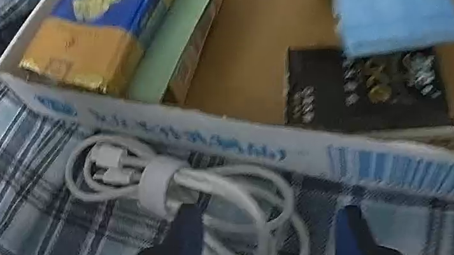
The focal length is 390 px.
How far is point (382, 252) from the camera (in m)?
0.091
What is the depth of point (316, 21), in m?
0.197
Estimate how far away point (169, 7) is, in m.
0.178
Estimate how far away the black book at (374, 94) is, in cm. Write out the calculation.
Real span ≈ 6.2 cm
Opposite edges: (286, 92), (447, 97)
Apparent span = √((447 − 286)² + (97 − 92)²) = 161 px
Depth = focal length × real span / apparent span = 390 × 6.2 / 161 = 15.0 cm
